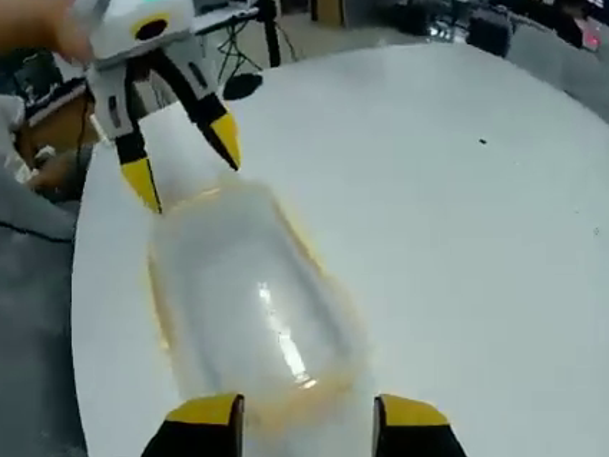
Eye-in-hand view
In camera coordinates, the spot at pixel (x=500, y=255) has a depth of 10.0 in.
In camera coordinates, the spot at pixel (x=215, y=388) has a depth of 8.0 in.
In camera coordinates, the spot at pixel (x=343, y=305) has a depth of 9.6 in.
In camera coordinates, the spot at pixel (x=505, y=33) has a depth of 95.2 in.
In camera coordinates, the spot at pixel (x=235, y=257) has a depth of 11.4 in.
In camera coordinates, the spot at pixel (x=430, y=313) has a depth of 9.0 in.
